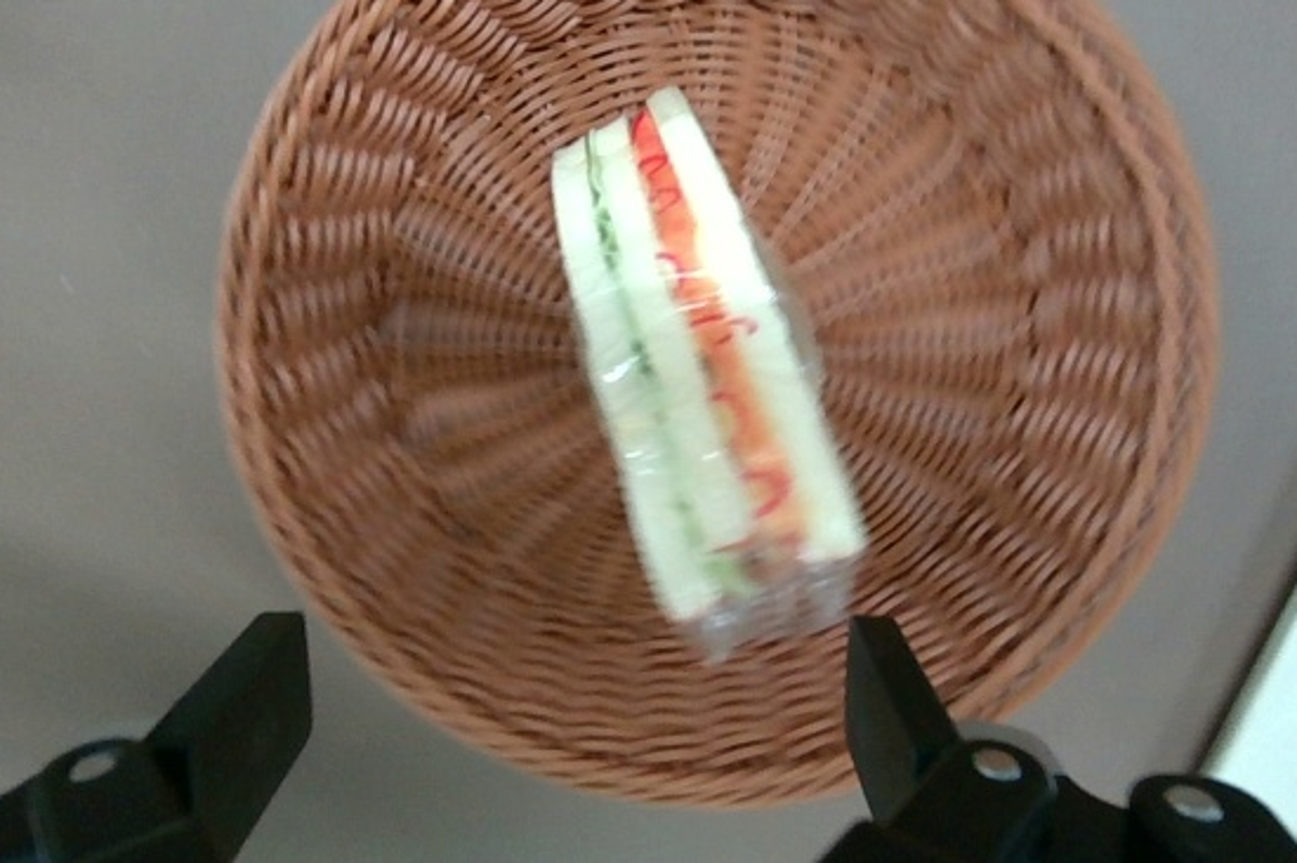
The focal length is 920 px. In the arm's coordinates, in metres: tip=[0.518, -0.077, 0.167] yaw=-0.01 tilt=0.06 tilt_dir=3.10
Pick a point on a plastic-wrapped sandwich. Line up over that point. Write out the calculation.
Plastic-wrapped sandwich: pixel (699, 380)
Going straight down, the gripper lands at: (644, 407)
Offset right in the image ~ 0.020 m
Offset up in the image ~ 0.032 m
Image right, in the arm's axes = (cos(yaw), sin(yaw)) = (cos(-0.01), sin(-0.01)) = (1.000, -0.010)
Image up, in the arm's axes = (-sin(yaw), cos(yaw)) = (0.010, 1.000)
Move = offset right * image right + offset up * image up = 0.020 * (1.000, -0.010) + 0.032 * (0.010, 1.000) = (0.020, 0.032) m
Goal = tip + move = (0.518, -0.077) + (0.020, 0.032) = (0.538, -0.045) m
Distance to move = sqrt(0.020**2 + 0.032**2) = 0.038 m
Already lined up (within 0.02 m)? 0.038 >= 0.02, so no
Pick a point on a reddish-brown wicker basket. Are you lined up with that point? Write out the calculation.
Reddish-brown wicker basket: pixel (1024, 232)
Going straight down, the gripper lands at: (644, 407)
Offset right in the image ~ 0.124 m
Offset up in the image ~ 0.062 m
Image right, in the arm's axes = (cos(yaw), sin(yaw)) = (cos(-0.01), sin(-0.01)) = (1.000, -0.010)
Image up, in the arm's axes = (-sin(yaw), cos(yaw)) = (0.010, 1.000)
Move = offset right * image right + offset up * image up = 0.124 * (1.000, -0.010) + 0.062 * (0.010, 1.000) = (0.125, 0.061) m
Goal = tip + move = (0.518, -0.077) + (0.125, 0.061) = (0.643, -0.016) m
Distance to move = sqrt(0.125**2 + 0.061**2) = 0.139 m
Lined up (within 0.02 m)? 0.139 >= 0.02, so no
